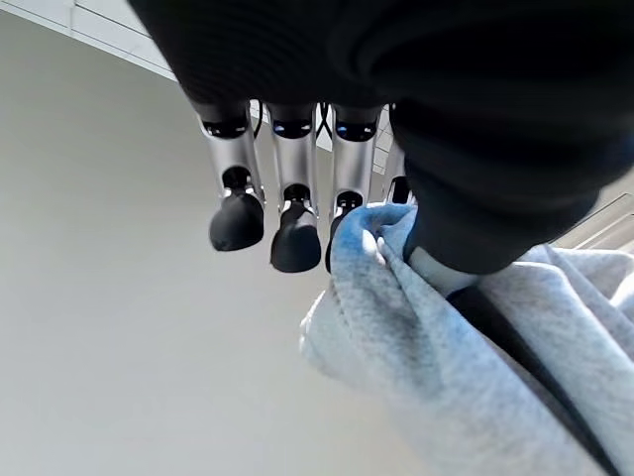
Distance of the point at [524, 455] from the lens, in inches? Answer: I'd estimate 2.7 in.
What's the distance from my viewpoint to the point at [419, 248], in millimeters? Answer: About 86 mm from the camera.
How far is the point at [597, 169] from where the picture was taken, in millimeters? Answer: The depth is 51 mm.
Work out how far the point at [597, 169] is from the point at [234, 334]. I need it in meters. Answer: I'd say 0.553 m.
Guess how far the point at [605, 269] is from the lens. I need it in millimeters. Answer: Its depth is about 115 mm.
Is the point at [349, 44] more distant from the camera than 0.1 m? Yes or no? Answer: No.
